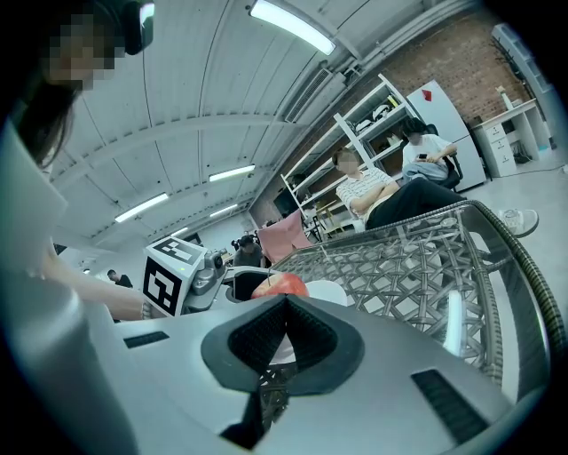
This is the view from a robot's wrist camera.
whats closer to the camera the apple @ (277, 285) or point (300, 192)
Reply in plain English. Weighing the apple @ (277, 285) against point (300, 192) for camera distance, the nearer is the apple @ (277, 285).
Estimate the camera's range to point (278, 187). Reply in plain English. Measured from the camera, point (278, 187) is 4.60 m away.
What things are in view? In view are a gripper, a red fruit, a woven table with a glass top, shelves, a white cabinet, a desk, ceiling lights and several people.
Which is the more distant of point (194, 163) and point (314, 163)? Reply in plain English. When point (194, 163) and point (314, 163) are compared by camera distance, the farther is point (314, 163).
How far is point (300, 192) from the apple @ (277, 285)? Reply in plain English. Point (300, 192) and the apple @ (277, 285) sit about 3.76 m from each other.
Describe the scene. A fisheye view looks past a gripper's jaws toward a red fruit and a woven table with a glass top in a large indoor room. Two people sit near white shelves and a brick wall, with other people further back. Long bright lights hang from the pale, arched ceiling.
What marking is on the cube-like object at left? It has black-and-white square patterns that look like fiducial markers.
